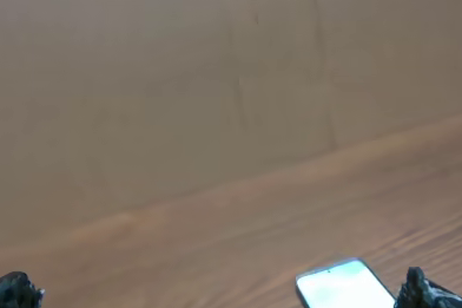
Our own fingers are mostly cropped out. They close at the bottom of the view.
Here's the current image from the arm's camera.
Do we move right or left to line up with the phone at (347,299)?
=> right
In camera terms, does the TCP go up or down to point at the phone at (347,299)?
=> It has to go down to point at the phone at (347,299).
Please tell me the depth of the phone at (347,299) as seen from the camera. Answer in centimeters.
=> Its depth is about 36 centimetres.
